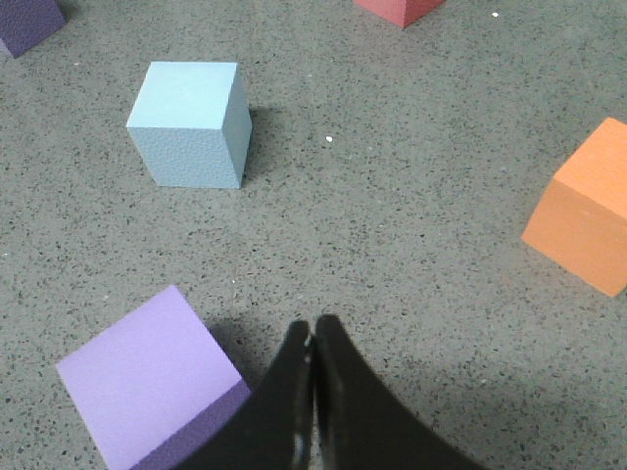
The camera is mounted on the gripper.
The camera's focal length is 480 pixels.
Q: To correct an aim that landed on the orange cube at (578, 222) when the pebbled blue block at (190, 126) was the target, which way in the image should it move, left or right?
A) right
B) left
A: B) left
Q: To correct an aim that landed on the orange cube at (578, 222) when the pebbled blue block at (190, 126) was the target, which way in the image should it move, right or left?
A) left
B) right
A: A) left
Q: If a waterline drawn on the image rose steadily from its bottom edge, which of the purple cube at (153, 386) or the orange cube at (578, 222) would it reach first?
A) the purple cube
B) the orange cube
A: A) the purple cube
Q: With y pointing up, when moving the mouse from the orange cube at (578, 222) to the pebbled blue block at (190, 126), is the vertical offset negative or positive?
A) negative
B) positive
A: B) positive
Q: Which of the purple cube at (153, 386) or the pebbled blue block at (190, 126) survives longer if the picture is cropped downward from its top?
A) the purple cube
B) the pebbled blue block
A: A) the purple cube
